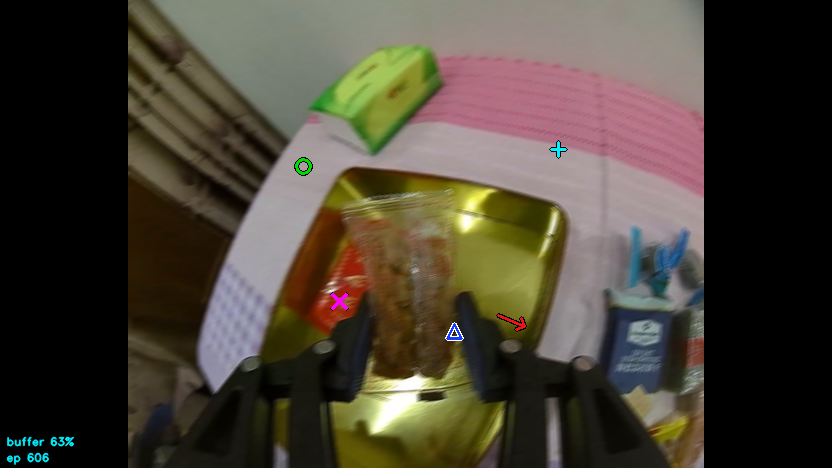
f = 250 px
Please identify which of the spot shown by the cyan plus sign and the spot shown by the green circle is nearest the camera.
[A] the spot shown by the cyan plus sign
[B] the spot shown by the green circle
[A]
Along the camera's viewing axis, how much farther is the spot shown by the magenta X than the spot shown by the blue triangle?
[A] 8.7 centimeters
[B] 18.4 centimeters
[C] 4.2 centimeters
[A]
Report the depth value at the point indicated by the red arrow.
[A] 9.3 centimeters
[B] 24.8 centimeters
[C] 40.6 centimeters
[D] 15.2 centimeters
[D]
